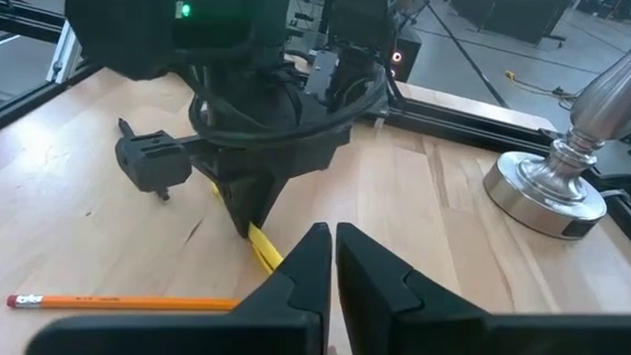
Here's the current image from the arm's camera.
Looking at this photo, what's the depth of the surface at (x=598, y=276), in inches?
14.9 inches
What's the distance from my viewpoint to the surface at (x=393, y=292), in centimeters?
6.7 centimeters
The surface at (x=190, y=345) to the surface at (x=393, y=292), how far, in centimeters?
4.3 centimeters
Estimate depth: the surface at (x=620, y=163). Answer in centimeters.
270.6 centimeters
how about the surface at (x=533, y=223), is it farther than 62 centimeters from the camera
no
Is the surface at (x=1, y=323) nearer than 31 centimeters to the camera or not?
yes
